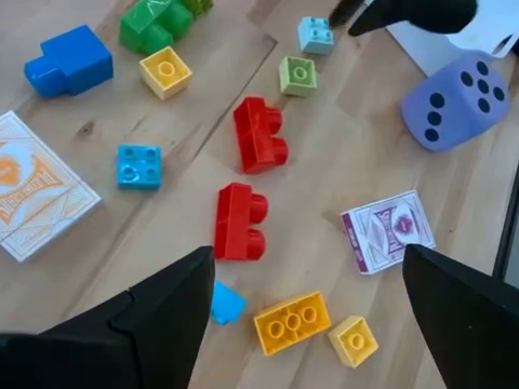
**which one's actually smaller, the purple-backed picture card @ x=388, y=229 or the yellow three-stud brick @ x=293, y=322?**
The yellow three-stud brick.

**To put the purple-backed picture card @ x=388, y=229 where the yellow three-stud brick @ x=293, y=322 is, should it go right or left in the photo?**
Left.

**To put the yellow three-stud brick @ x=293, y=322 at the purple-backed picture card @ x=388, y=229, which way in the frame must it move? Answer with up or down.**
Up.

